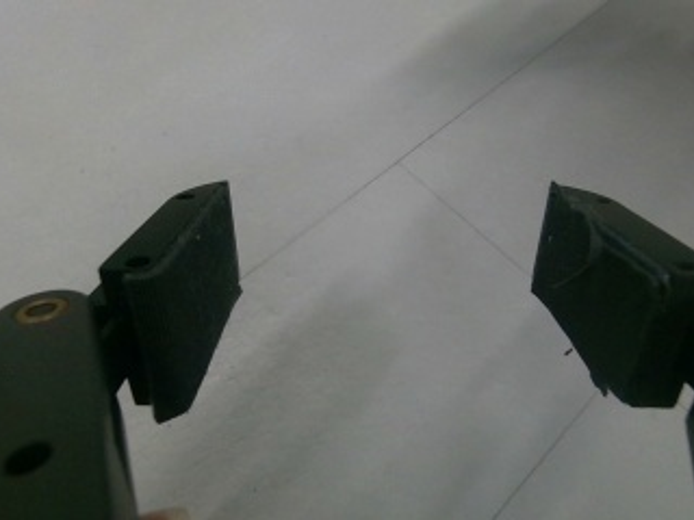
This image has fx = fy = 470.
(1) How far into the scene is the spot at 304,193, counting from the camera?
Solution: 15.7 cm
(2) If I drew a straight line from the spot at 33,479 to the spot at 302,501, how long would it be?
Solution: 7.9 cm
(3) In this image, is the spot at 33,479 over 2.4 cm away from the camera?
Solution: Yep
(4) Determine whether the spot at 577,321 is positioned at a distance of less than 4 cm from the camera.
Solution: Nope
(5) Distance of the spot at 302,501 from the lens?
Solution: 11.7 cm
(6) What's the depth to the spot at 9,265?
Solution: 14.4 cm
